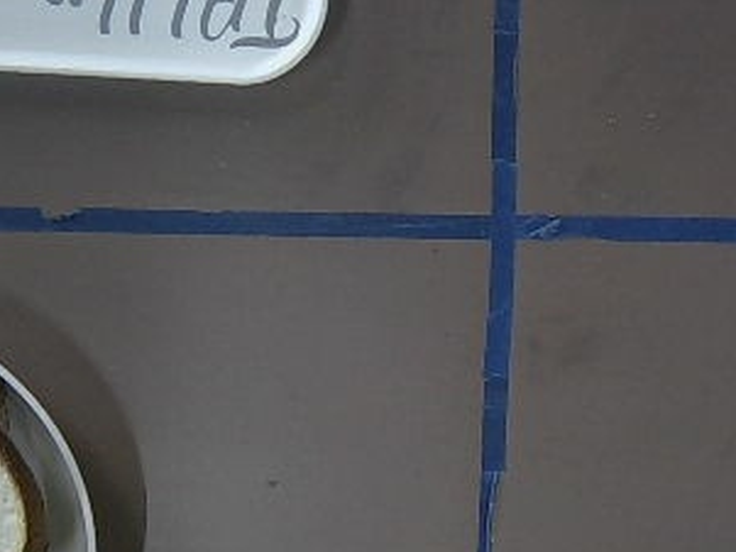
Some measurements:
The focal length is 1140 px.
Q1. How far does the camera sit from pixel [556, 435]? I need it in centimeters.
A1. 46.7 cm

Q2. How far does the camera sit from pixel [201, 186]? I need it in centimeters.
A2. 47.2 cm

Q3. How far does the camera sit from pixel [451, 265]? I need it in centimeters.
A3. 46.7 cm

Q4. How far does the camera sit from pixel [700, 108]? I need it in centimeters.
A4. 45.9 cm

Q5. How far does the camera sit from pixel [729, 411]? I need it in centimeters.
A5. 46.2 cm

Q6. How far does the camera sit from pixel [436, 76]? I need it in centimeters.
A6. 46.5 cm

